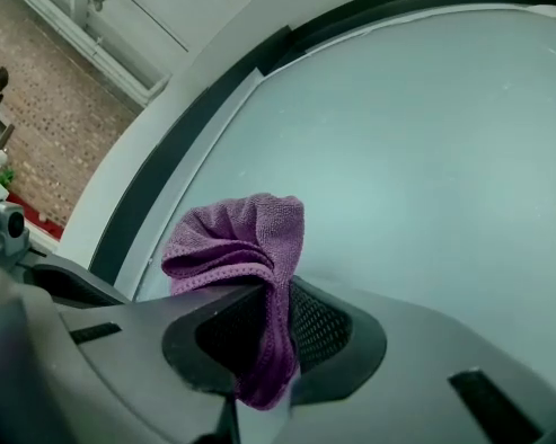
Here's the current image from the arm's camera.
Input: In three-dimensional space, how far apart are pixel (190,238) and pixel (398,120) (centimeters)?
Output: The actual distance between pixel (190,238) and pixel (398,120) is close to 21.0 centimetres.
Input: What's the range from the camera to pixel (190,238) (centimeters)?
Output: Pixel (190,238) sits 10.6 centimetres from the camera.
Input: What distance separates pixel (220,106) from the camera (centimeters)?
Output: Pixel (220,106) is at a depth of 42.5 centimetres.
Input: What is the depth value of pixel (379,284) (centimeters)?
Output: Pixel (379,284) appears at a camera distance of 9.6 centimetres.
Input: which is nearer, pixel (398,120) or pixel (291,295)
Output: Of the two, pixel (398,120) and pixel (291,295), the one nearest the camera is pixel (291,295).
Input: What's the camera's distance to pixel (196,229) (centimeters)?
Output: The photo places pixel (196,229) at a depth of 11.4 centimetres.
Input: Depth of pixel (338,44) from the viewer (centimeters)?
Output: In this image, the depth of pixel (338,44) is roughly 30.8 centimetres.
